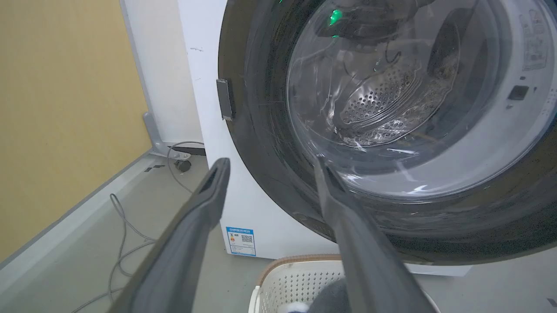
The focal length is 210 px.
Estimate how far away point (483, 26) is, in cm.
26.2
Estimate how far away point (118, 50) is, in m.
0.78
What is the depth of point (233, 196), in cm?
45.9
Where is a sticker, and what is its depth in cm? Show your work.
Location: (241, 241)
Endpoints: (227, 240), (254, 243)
Apparent span = √((254 − 227)² + (243 − 240)²) = 27 px
True span ≈ 7.1 cm
Distance from the camera = focal length × true span / apparent span = 210 × 7.1 / 27 = 55.2 cm
